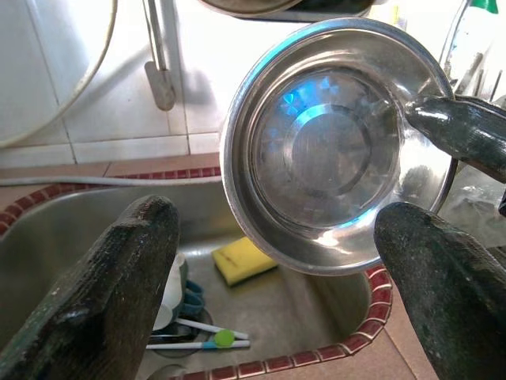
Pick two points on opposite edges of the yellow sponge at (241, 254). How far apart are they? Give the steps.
True size ≈ 6.8 cm
Opposite edges: (235, 240), (251, 276)
Apparent size = √((251 − 235)² + (276 − 240)²) = 39 px
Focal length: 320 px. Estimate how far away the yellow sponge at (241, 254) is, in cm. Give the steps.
Depth = focal length × true size ÷ apparent size = 320 × 6.8 ÷ 39 = 55.8 cm
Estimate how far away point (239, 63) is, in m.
0.52
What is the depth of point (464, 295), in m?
0.07
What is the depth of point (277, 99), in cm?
19.0
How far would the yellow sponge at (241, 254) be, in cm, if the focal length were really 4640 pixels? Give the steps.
Depth = focal length × true size ÷ apparent size = 4640 × 6.8 ÷ 39 = 809.0 cm
